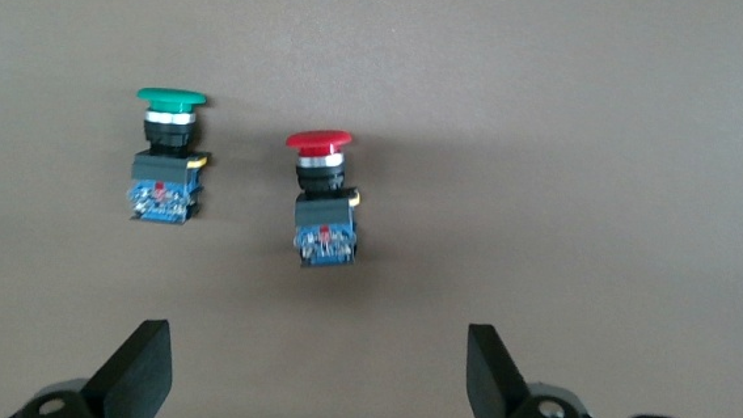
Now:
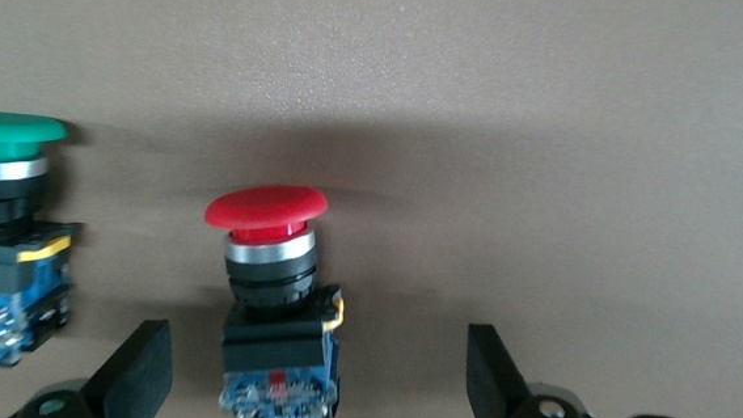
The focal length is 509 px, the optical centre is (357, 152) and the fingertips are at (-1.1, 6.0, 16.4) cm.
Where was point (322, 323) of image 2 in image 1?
[348, 200]
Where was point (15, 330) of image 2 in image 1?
[184, 204]
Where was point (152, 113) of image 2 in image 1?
[250, 89]
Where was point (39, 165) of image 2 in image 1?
[193, 117]
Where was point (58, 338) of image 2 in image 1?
[194, 219]
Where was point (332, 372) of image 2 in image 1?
[353, 227]
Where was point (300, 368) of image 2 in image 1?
[336, 225]
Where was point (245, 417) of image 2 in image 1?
[306, 252]
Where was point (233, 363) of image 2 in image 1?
[301, 221]
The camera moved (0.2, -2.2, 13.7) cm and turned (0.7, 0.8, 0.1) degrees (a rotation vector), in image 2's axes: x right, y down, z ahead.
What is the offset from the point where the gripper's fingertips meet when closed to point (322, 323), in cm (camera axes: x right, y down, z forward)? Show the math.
Match in image 1: (348, 200)
Lens distortion: small
With the camera's turn undone = (348, 200) rotated by (-0.7, -0.8, -0.1) degrees = (341, 206)
Parallax in y = 206 - 323 = -117 px
Pixels from centre = 206 - 152 = 54 px
Depth = (focal length * move down - pixels from centre * move ahead) / parallax = (509 * (-2.2) - 54 * 13.7) / (-117) = (-1119.8 - 739.8) / (-117) = -1859.6 / (-117) = 15.9 cm
Right of the camera = (x - centre x) * depth / focal length = (322 - 357) * 15.9 / 509 = -1.1 cm
Down from the camera = (y - centre y) * depth / focal length = (323 - 152) * 15.9 / 509 = 5.3 cm
From the fingertips = (right, down, depth) - fingertips = (-1.1, 5.3, 15.9) - (-1.1, 6.0, 16.4) = (0.0, -0.7, -0.5) cm
Would closing now pinch that exact spot? yes
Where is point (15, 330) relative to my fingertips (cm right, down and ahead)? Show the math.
Match in image 1: (184, 204)
Lens distortion: small
With the camera's turn undone = (184, 204) rotated by (-0.7, -0.8, -0.1) degrees = (176, 211)
Parallax in x = 176 - 15 = 161 px
Pixels from centre = 176 - 357 = -181 px
Depth = (focal length * move right - pixels from centre * move ahead) / parallax = (509 * 0.2 - (-181) * 13.7) / 161 = (101.8 - (-2479.7)) / 161 = 2581.5 / 161 = 16.0 cm
Right of the camera: about -10.9 cm
Down from the camera: about 5.7 cm
From the fingertips = (right, down, depth) - fingertips = (-10.9, 5.7, 16.0) - (-1.1, 6.0, 16.4) = (-9.8, -0.3, -0.4) cm
Would closing now pinch that exact spot? no
